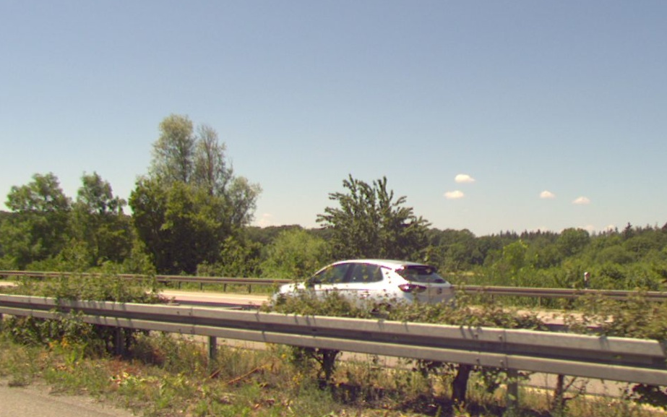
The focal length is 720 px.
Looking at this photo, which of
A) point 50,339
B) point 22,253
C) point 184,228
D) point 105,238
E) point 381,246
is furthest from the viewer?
point 22,253

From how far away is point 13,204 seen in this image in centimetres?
6882

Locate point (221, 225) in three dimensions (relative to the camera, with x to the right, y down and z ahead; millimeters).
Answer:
(-7617, 1163, 49796)

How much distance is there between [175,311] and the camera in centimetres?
959

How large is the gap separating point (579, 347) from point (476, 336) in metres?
0.86

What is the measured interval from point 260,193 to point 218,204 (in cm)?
442

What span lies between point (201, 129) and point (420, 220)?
17.7m

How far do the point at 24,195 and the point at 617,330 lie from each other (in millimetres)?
69594

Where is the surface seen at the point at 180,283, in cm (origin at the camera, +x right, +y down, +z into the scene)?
(-825, 397, 3955)

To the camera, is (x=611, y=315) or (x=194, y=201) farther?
(x=194, y=201)

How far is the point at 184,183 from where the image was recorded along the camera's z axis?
2119 inches

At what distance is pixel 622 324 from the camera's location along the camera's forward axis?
5.27 meters

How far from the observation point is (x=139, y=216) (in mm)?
48075

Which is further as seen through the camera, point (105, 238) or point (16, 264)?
point (16, 264)

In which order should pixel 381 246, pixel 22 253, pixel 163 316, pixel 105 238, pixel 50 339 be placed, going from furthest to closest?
pixel 22 253
pixel 105 238
pixel 381 246
pixel 50 339
pixel 163 316

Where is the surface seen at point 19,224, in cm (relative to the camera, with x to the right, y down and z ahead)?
(-2929, 149, 6944)

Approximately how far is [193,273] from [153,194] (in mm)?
5669

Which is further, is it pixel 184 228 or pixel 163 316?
pixel 184 228

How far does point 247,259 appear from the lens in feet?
148

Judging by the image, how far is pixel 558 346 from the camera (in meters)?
5.09

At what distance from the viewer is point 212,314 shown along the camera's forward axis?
9089mm

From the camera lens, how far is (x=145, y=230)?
4938 cm

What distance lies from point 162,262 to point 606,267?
29196mm
